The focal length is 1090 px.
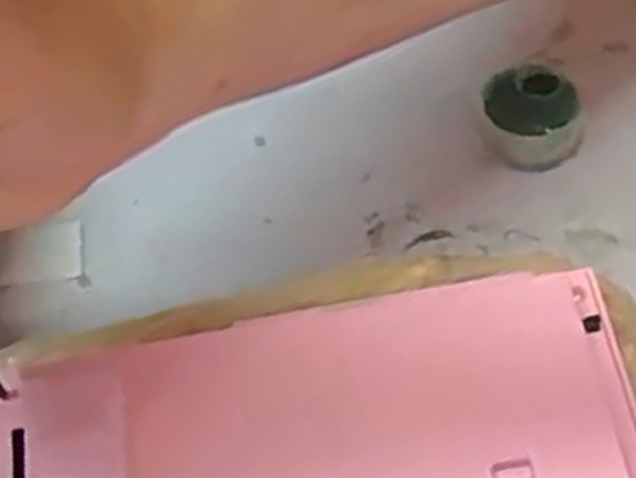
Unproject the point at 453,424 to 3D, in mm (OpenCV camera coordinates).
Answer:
(31, 43, 248)

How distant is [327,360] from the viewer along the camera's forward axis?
260mm

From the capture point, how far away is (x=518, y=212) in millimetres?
343

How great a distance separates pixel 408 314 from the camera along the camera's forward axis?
0.266 meters

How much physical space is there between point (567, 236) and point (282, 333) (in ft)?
0.369

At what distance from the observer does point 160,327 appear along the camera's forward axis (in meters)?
0.281

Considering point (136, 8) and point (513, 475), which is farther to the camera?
point (513, 475)

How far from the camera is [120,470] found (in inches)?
9.18

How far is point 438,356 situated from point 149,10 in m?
0.106

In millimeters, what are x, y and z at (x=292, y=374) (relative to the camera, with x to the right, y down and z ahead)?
(-6, 32, 258)

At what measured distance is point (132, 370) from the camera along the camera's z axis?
0.260 metres

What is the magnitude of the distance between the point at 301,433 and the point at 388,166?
0.423ft

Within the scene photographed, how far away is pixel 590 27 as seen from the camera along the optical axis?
0.380 meters

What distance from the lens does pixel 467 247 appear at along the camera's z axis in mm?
337

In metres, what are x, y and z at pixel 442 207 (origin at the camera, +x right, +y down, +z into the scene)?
(0.040, -0.010, 0.346)

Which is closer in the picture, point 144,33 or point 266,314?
point 144,33

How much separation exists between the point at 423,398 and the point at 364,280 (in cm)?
4.3

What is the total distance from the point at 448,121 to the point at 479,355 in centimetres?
12.2

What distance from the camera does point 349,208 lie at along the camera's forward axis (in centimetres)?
34.8

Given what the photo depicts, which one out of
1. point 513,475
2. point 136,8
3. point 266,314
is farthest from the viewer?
point 266,314

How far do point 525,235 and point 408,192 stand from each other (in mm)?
40

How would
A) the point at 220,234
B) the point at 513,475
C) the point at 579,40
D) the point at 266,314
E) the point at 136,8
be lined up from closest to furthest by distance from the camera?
the point at 136,8 < the point at 513,475 < the point at 266,314 < the point at 220,234 < the point at 579,40
